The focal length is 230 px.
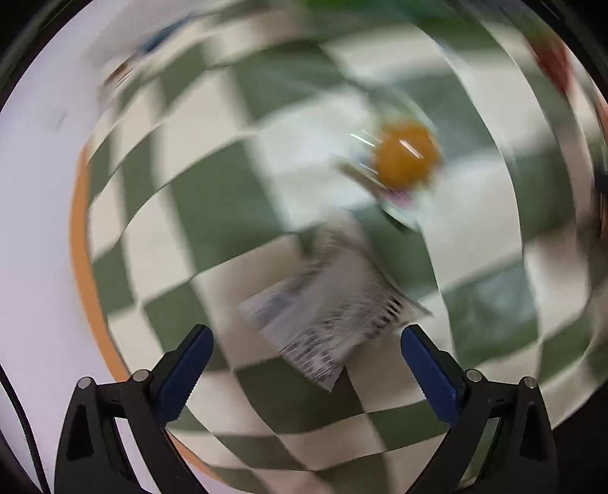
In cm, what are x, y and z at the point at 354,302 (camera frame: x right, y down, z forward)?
(2.7, 2.8, 13.5)

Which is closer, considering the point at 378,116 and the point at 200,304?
the point at 378,116

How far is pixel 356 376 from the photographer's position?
0.467 feet

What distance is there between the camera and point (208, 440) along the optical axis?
0.593ft

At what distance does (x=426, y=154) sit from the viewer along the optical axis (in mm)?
101

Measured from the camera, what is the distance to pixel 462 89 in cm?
9.8

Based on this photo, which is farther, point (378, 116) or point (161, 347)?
point (161, 347)

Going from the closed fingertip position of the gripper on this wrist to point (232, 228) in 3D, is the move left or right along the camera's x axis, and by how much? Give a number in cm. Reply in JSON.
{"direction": "left", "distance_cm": 4.9}

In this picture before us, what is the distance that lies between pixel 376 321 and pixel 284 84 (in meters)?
0.16

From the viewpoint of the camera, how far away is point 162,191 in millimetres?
155

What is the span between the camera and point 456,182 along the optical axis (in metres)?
0.11

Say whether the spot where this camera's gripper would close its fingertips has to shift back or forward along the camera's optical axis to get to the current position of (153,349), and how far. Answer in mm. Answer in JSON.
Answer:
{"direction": "forward", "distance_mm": 48}

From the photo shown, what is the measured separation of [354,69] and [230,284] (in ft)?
0.54

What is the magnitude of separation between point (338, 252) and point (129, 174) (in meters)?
0.21

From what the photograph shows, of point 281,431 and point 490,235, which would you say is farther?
point 281,431

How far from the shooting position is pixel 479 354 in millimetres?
121

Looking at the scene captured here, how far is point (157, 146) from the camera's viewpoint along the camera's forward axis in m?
0.15

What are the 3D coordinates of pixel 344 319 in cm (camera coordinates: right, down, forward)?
(2.1, 3.8, 13.6)

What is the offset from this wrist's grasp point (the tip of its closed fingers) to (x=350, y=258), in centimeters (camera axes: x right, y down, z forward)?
(2.5, -3.3, 0.4)

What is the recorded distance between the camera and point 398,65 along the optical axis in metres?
0.10

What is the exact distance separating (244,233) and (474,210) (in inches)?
5.70

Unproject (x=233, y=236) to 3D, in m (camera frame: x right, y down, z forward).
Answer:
(-0.049, -0.013, 0.146)

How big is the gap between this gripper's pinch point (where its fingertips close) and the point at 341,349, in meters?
0.03

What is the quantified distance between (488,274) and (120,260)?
0.31 meters

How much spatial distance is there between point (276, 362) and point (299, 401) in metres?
0.04
